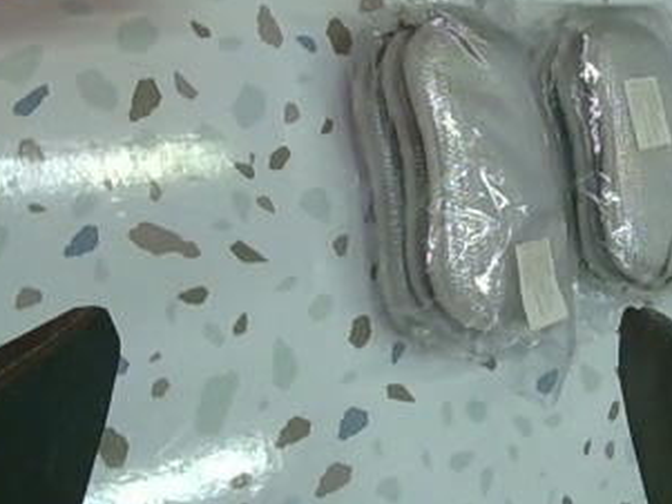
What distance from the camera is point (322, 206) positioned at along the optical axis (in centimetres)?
41.4

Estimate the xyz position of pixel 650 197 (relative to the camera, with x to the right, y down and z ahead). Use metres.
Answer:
(0.174, -0.030, 0.468)

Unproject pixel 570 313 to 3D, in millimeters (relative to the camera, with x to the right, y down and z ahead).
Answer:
(115, 30, 421)

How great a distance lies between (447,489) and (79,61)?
266mm

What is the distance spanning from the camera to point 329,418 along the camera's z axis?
40.6cm

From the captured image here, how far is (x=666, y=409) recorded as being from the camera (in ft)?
0.399

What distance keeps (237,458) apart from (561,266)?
17.6 centimetres

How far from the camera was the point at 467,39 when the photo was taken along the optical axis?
1.316 feet

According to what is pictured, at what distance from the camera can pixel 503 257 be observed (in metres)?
0.395

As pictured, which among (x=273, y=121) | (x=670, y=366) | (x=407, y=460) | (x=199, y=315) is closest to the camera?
(x=670, y=366)

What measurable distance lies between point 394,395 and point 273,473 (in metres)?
0.073

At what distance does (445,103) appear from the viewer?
1.275 ft

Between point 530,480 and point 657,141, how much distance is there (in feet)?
0.657

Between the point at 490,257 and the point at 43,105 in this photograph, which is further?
the point at 490,257

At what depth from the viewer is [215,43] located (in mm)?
389

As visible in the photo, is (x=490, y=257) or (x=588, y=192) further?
(x=588, y=192)

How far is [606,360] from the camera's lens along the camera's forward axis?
52.0 centimetres

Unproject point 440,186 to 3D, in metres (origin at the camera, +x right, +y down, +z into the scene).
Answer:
(0.047, -0.030, 0.386)

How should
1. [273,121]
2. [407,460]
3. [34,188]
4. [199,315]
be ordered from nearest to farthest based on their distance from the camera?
[34,188] < [199,315] < [273,121] < [407,460]

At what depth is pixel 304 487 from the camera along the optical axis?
0.396 meters

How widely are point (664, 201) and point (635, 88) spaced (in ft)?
0.216

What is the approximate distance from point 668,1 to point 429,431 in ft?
1.218

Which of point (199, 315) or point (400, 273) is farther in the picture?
point (400, 273)
